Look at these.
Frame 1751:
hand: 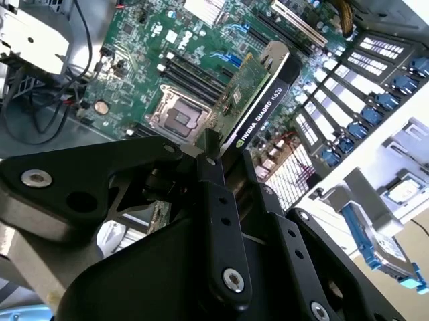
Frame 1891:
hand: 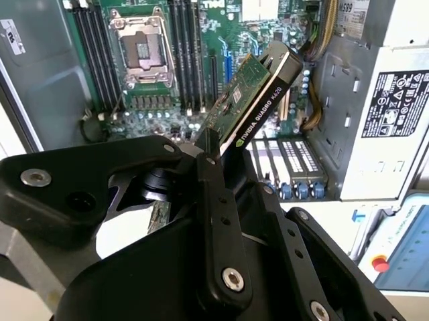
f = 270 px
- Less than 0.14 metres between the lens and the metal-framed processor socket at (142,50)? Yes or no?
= No
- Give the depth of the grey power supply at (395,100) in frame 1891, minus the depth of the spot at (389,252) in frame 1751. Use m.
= -0.178
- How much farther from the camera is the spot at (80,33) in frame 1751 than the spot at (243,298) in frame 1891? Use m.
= 0.297
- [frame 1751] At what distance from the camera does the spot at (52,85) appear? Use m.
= 0.391
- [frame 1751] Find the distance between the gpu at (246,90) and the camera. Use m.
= 0.143
